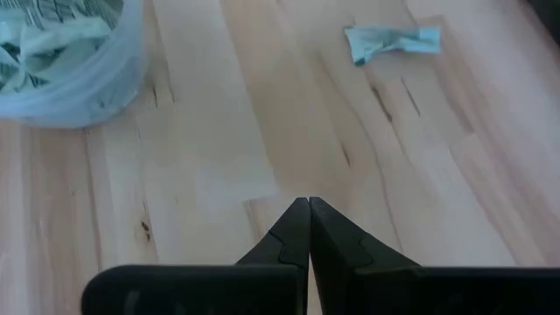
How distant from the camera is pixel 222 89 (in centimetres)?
17.5

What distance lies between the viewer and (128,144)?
161 millimetres

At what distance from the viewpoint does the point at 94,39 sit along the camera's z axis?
0.111 m

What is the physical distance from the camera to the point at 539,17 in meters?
0.210

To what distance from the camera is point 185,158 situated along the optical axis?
0.527 feet

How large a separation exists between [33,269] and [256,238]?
0.363ft

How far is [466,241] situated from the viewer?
0.157m

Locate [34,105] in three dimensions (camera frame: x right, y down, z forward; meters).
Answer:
(-0.097, -0.021, 0.111)

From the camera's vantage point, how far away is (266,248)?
6.6 cm

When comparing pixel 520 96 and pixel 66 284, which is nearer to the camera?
pixel 66 284

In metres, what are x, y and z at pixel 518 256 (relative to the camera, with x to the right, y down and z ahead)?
(0.132, 0.054, 0.156)

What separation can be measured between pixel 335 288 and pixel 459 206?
0.129 meters

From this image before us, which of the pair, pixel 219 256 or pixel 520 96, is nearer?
pixel 219 256

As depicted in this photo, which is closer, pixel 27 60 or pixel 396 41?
pixel 27 60

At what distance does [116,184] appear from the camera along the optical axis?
15.4 centimetres

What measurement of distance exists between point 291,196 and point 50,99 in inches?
4.61

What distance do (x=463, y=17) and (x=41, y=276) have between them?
306 mm
